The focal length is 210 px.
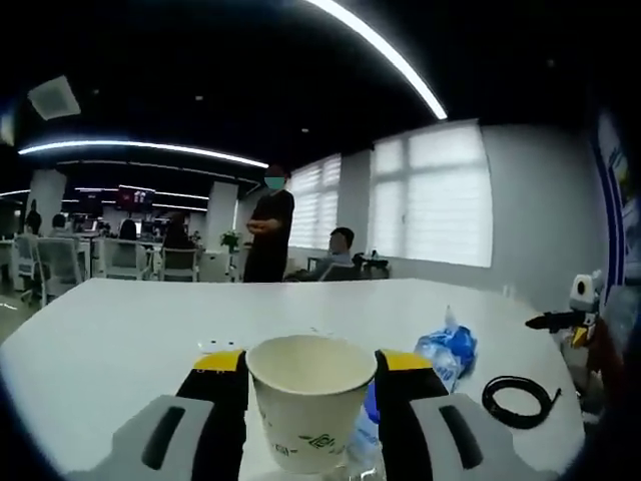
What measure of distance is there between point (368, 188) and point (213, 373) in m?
3.264

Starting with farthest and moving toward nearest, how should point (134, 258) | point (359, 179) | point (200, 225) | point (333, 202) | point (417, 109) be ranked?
point (200, 225)
point (333, 202)
point (359, 179)
point (417, 109)
point (134, 258)

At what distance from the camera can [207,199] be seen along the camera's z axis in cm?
491.7

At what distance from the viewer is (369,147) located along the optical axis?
10.078 ft

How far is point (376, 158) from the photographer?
2.979 meters

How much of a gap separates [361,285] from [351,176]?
8.750 feet

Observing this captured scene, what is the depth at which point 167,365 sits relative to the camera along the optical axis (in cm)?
22.7

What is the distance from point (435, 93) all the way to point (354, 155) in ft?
6.574

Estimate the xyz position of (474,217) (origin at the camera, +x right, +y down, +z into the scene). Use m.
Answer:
(1.696, -0.386, 1.791)

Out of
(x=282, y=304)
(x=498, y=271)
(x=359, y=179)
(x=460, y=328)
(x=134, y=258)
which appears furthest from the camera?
(x=359, y=179)

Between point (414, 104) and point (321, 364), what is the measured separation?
321.2 cm

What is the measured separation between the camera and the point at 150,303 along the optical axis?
0.452 metres

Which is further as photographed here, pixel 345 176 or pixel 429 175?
pixel 345 176

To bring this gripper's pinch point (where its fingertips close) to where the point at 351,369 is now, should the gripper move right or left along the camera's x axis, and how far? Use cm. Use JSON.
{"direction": "right", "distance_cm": 2.0}

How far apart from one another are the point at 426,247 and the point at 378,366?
2.537m

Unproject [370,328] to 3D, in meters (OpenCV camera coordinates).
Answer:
(0.138, 0.190, 0.510)

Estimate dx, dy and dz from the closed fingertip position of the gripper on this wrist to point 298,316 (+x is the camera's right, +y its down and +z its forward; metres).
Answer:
(-0.045, 0.121, 0.446)

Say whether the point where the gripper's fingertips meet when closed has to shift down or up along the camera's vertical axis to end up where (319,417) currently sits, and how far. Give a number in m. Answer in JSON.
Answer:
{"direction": "down", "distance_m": 0.020}

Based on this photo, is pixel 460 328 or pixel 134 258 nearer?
pixel 460 328

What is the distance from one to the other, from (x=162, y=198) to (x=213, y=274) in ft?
9.884

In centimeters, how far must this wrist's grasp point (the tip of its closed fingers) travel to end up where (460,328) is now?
35.7

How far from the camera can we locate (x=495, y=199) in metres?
1.573

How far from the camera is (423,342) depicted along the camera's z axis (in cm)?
31.7

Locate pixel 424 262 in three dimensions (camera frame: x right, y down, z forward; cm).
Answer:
(127.8, 9.6, 228.6)

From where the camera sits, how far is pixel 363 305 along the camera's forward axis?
2.440 ft

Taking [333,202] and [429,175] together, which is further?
[333,202]

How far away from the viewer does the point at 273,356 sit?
0.325 ft
